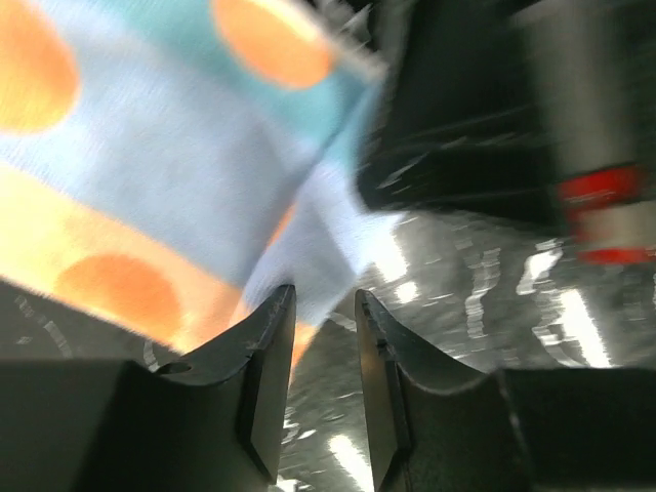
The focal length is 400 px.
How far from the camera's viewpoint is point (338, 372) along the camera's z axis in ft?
0.600

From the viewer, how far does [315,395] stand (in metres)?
0.184

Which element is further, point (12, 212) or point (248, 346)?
point (12, 212)

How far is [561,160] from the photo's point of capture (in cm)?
6.8

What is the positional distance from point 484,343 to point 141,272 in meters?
0.153

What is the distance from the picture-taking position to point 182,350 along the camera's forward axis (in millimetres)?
154

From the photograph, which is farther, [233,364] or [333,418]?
[333,418]

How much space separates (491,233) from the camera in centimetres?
17.4

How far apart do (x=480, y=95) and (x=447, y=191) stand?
0.031 metres

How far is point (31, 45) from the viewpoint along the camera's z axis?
0.118 metres

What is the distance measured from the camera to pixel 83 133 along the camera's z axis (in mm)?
127

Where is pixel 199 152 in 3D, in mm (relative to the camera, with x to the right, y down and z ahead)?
(-44, -33, 135)

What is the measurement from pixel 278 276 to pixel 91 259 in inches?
2.56

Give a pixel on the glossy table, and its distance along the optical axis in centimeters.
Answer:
[461, 338], 18.7 centimeters

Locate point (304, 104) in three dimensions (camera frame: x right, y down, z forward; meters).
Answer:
(-0.008, -0.049, 0.135)

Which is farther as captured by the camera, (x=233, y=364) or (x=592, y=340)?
(x=592, y=340)

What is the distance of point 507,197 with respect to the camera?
0.104 m

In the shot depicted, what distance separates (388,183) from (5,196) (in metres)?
0.124
